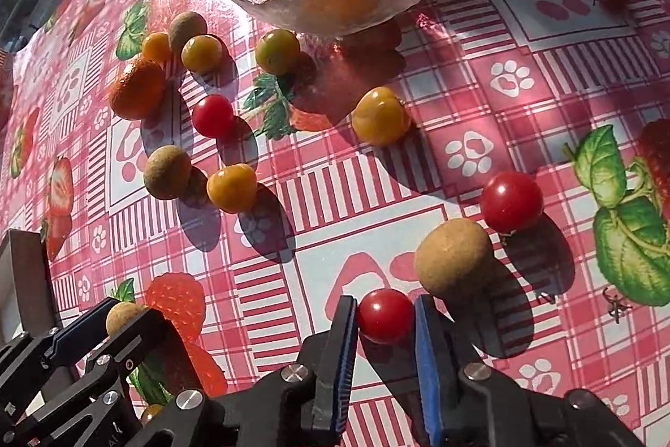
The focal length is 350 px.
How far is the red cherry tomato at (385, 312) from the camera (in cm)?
11.9
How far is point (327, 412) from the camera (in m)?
0.067
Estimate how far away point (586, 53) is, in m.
0.129
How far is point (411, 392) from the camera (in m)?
0.125
